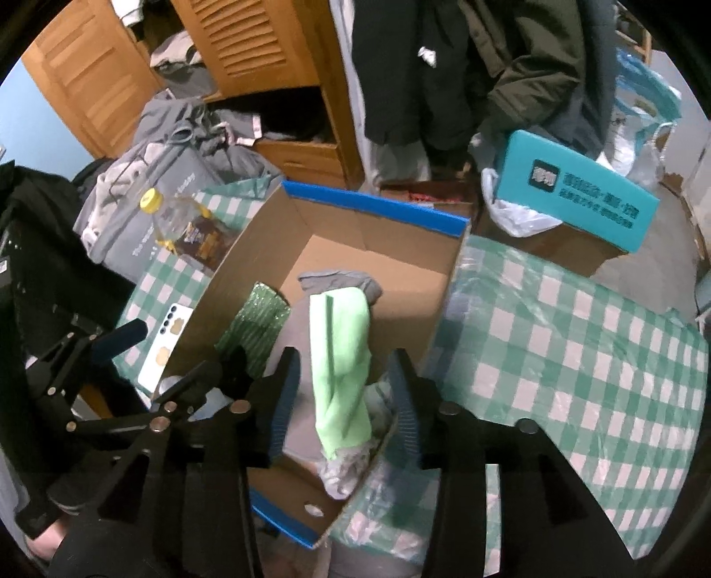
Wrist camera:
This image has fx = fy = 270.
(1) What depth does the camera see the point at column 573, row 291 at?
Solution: 27 cm.
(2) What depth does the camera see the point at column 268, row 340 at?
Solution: 33 cm.
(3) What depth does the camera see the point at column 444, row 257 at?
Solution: 29 cm.
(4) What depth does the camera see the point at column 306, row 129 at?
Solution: 96 cm.
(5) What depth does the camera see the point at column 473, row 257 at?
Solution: 32 cm.
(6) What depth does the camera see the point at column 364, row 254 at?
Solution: 37 cm.
